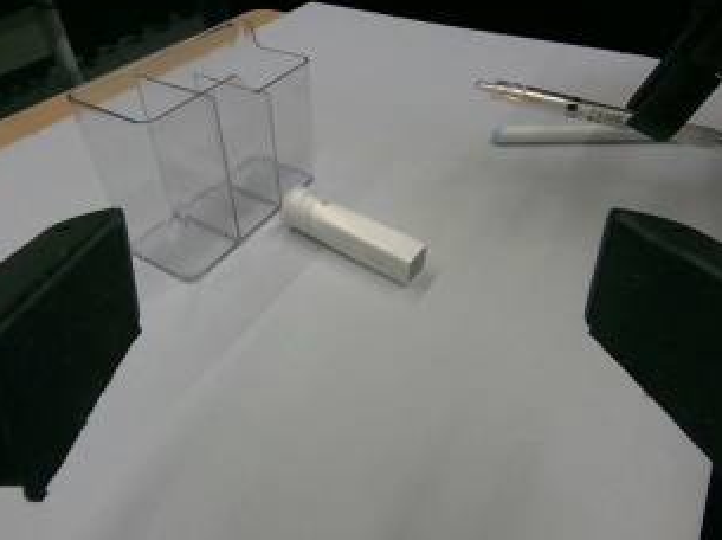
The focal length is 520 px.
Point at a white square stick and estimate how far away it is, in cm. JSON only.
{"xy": [353, 235], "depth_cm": 28.9}
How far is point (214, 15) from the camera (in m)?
1.56
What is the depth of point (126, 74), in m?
0.28
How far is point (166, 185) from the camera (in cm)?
25.1
